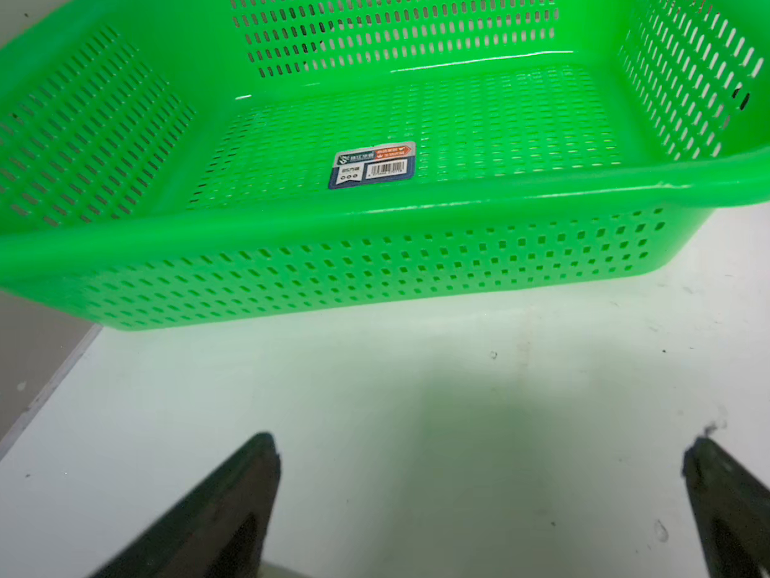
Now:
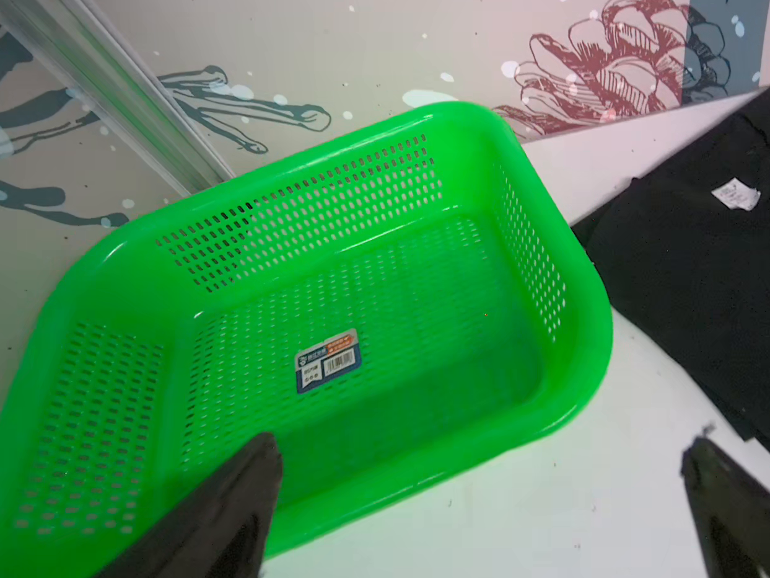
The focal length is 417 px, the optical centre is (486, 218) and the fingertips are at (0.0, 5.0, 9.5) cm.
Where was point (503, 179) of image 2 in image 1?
out of view
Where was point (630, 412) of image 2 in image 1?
out of view
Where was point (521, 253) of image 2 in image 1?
[662, 79]
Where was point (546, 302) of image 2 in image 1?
[694, 132]
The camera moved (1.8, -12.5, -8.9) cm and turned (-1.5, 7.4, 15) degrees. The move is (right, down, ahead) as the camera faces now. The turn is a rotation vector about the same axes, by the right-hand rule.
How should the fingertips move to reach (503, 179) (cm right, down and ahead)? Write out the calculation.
Match in image 1: out of view, so can't triangulate
Estimated depth ≈ 32.8 cm
Right of the camera ≈ 1.3 cm
Down from the camera ≈ -2.8 cm
Offset = (right, down, depth) - fingertips = (1.3, -2.8, 32.8) - (0.0, 5.0, 9.5) = (1.3, -7.8, 23.3) cm
Between the fingers? no
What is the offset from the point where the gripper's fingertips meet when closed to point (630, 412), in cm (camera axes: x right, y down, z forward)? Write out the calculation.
Match in image 1: out of view, so can't triangulate
Estimated depth ≈ 28.7 cm
Right of the camera ≈ 9.9 cm
Down from the camera ≈ 12.6 cm
Offset = (right, down, depth) - fingertips = (9.9, 12.6, 28.7) - (0.0, 5.0, 9.5) = (9.9, 7.6, 19.2) cm
Between the fingers? no
